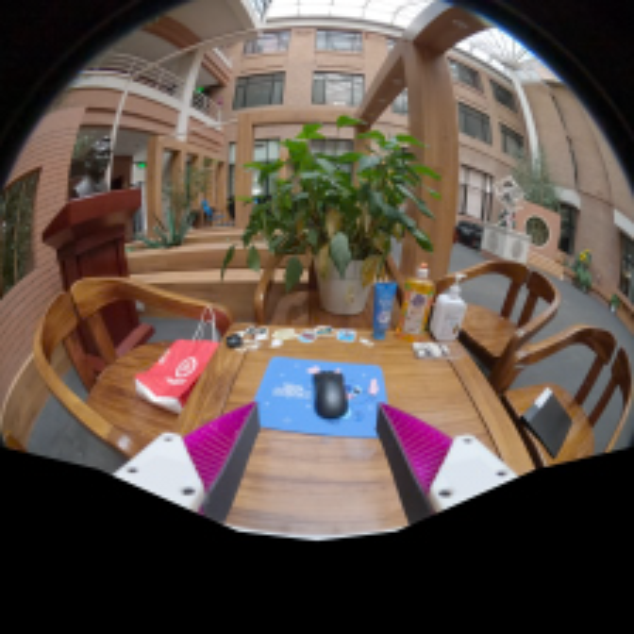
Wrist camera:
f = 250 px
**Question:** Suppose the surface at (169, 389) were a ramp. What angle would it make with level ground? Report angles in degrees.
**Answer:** 17 degrees.

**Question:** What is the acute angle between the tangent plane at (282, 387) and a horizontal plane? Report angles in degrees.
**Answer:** 1 degree.

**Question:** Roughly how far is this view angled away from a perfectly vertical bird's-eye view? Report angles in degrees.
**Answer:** 62 degrees.

